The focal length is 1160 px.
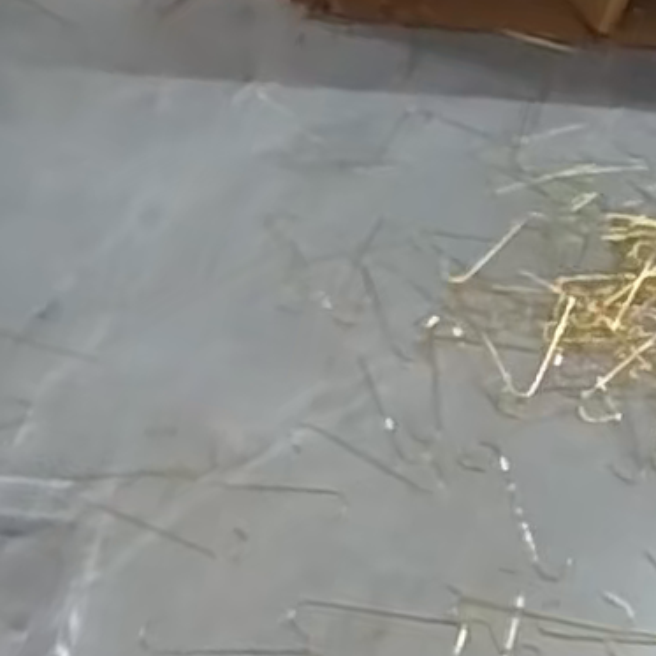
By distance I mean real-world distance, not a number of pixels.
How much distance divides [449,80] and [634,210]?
130 mm

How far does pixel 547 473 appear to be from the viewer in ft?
1.484

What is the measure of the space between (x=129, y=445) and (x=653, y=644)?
0.679 ft

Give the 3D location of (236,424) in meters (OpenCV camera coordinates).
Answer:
(-0.035, 0.037, 0.466)

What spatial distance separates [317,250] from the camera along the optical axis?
0.531m

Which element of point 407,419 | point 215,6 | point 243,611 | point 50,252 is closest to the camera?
point 243,611

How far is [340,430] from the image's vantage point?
1.530ft

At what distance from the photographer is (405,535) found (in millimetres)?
436

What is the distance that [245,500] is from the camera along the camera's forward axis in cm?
44.5

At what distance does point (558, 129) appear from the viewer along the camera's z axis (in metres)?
0.588

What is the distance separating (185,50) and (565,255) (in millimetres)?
246

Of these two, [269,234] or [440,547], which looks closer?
[440,547]

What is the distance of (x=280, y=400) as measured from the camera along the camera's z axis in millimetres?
475

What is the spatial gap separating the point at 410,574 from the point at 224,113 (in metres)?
0.276

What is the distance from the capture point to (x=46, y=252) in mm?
532

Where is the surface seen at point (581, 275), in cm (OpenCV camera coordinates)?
(11.5, -2.4, 51.9)

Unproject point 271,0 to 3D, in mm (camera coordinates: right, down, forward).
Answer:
(-33, -188, 658)

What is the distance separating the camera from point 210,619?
0.417 meters

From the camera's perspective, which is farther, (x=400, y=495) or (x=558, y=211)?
(x=558, y=211)

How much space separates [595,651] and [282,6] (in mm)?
402

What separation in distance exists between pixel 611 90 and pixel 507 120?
2.91 inches

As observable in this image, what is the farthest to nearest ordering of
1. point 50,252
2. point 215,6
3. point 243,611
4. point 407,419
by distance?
point 215,6, point 50,252, point 407,419, point 243,611
